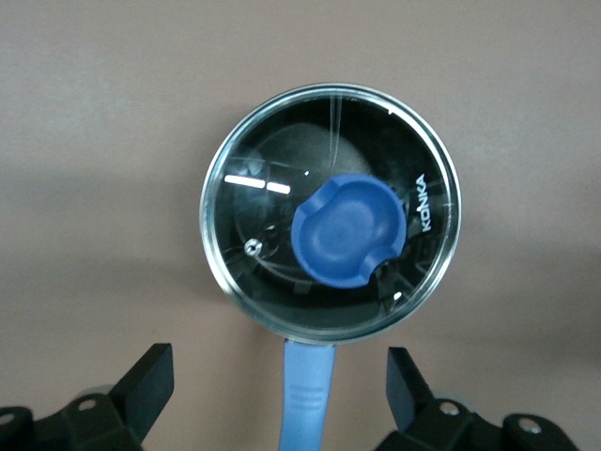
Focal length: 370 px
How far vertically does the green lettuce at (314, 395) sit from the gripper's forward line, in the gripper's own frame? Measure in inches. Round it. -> not in view
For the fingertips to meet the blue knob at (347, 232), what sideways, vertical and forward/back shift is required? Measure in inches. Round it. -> right by 1 inch, up by 2 inches, forward by 1 inch
